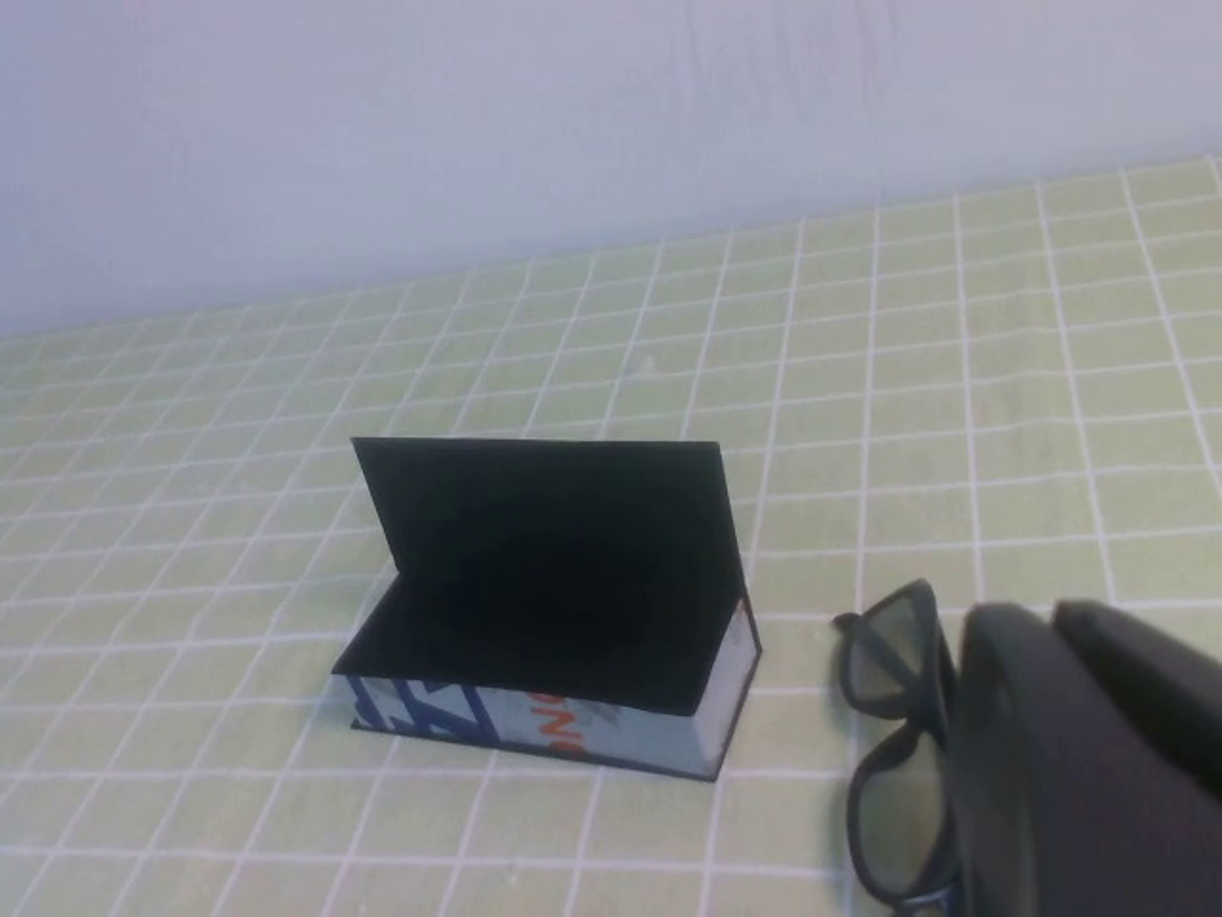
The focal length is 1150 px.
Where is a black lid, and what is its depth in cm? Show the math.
Pixel: (569, 568)
Opposite edges: (392, 553), (742, 583)
Apparent size = sqrt((742 - 392)^2 + (583 - 553)^2) = 351 px
Real size ≈ 15.2 cm
Depth = focal length * real size / apparent size = 1150 * 15.2 / 351 = 49.8 cm
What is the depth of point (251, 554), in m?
0.671
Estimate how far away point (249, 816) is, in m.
0.504
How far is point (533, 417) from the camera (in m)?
0.706
